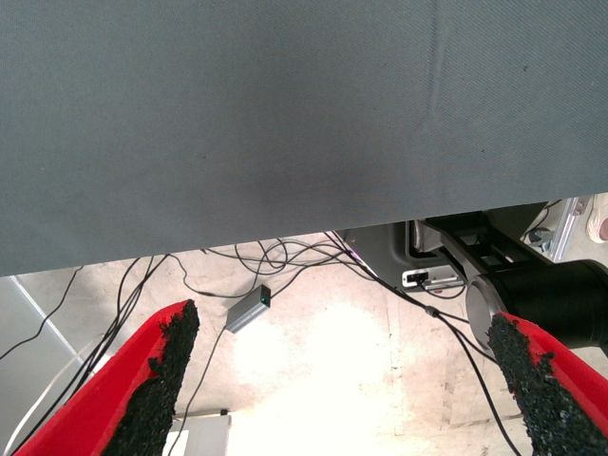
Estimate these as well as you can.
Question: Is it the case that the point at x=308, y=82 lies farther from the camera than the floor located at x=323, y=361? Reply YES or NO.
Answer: NO

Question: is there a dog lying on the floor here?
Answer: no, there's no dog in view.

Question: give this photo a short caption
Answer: gripper above a cable-strewn floor

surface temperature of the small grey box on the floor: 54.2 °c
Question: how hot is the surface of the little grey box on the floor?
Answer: its surface is at 54.2 °c.

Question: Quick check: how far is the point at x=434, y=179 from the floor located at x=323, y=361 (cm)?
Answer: 171.7 centimeters

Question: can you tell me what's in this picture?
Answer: a dark grey surface fills the top of the view, with tangled black cables, a small grey box and some black equipment on a pale floor below, and red and black gripper fingers at the bottom corners.

